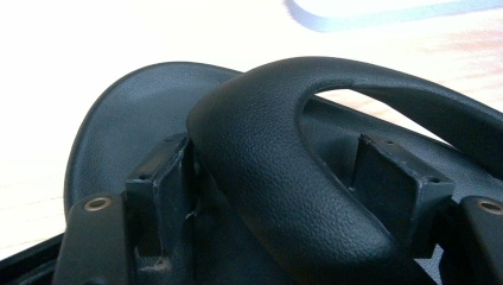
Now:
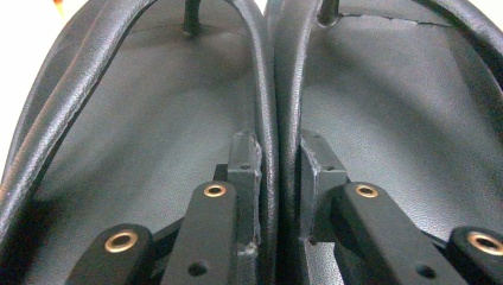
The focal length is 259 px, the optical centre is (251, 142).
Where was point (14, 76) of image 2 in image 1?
[234, 30]
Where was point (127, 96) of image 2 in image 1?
[431, 96]
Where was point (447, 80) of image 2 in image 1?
out of view
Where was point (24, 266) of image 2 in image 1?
out of view
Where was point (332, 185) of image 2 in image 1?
moved
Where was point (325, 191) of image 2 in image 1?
moved
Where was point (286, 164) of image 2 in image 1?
moved
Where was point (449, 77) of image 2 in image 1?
out of view
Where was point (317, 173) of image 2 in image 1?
moved
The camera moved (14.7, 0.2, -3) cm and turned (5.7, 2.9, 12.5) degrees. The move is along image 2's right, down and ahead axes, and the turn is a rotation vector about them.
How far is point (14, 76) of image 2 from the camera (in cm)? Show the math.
In image 1: (234, 30)
Lens distortion: small
Corrected for the turn = (234, 30) rotated by (-5.7, -2.9, -12.5) degrees = (201, 66)
Disparity in x = 201 − 14 = 187 px
Pixels from centre = 201 − 251 = -50 px
Depth = (focal length × move right − pixels from centre × move ahead) ÷ disparity = (259 × 14.7 − (-50) × (-3)) ÷ 187 = (3807.3 − 150) ÷ 187 = 3657.3 ÷ 187 = 19.6 cm
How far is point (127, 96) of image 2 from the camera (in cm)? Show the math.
In image 1: (431, 96)
Lens distortion: small
Corrected for the turn = (431, 96) rotated by (-5.7, -2.9, -12.5) degrees = (399, 89)
Disparity in x = 399 − 127 = 272 px
Pixels from centre = 399 − 251 = 148 px
Depth = (focal length × move right − pixels from centre × move ahead) ÷ disparity = (259 × 14.7 − 148 × (-3)) ÷ 272 = (3807.3 − (-444)) ÷ 272 = 4251.3 ÷ 272 = 15.6 cm
